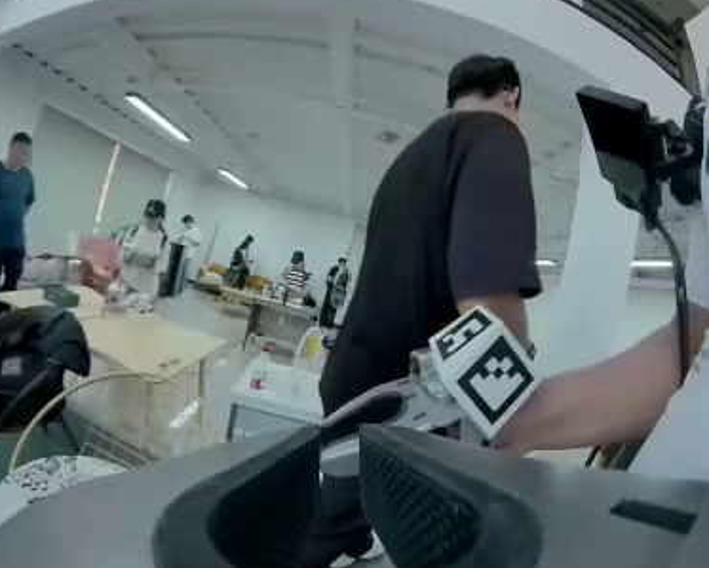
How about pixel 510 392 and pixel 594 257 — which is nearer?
pixel 510 392

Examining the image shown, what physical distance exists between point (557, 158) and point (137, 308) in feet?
11.76

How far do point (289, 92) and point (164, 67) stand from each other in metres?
1.38

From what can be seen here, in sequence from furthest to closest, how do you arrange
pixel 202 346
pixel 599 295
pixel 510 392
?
pixel 202 346 > pixel 599 295 > pixel 510 392

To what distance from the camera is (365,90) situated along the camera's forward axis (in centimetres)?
219.0

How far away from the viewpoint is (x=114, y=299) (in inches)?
61.69

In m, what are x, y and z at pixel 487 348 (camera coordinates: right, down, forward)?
(0.098, 0.047, 0.199)

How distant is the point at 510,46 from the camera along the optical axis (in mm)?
1082

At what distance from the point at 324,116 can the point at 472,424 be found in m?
3.25

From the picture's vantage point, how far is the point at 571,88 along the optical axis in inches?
45.63

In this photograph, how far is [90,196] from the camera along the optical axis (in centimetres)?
361.4

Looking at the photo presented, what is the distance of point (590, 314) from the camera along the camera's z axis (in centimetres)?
106.4

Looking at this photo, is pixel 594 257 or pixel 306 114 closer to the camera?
pixel 594 257

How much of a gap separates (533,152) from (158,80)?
13.035 feet

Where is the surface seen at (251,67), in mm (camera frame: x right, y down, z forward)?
(-898, -1955, 2123)

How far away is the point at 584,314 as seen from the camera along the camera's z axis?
1098mm

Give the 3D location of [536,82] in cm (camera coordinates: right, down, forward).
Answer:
(120.8, -132.1, 148.9)

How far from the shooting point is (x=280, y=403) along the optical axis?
1.14 metres

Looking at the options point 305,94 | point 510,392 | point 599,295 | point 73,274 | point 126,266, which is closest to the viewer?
point 510,392

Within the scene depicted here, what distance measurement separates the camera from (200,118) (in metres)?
3.30

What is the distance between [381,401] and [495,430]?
105 mm

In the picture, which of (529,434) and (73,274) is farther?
(73,274)

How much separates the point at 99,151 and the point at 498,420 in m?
5.95
